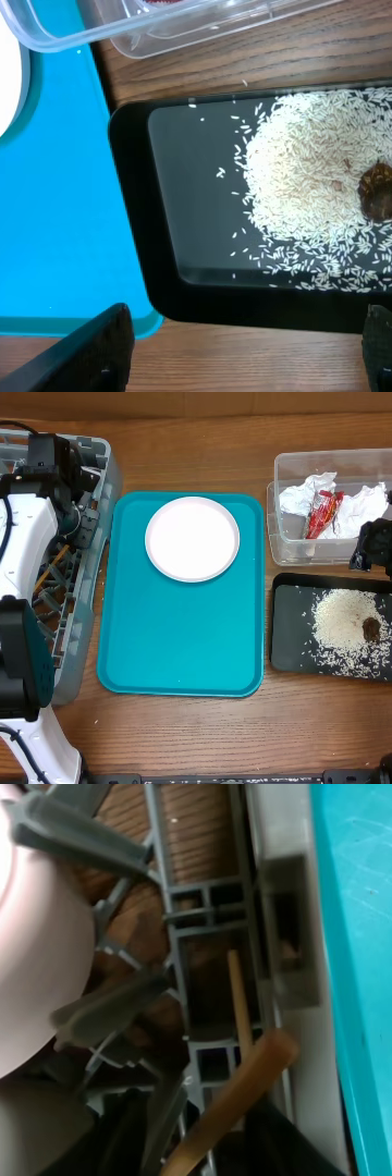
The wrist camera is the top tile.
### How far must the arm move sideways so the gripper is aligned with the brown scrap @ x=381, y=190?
Right 9.3cm

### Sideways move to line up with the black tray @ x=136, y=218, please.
Left 9.0cm

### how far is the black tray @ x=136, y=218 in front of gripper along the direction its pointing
17.9cm

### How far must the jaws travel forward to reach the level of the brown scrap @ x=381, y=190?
15.3cm

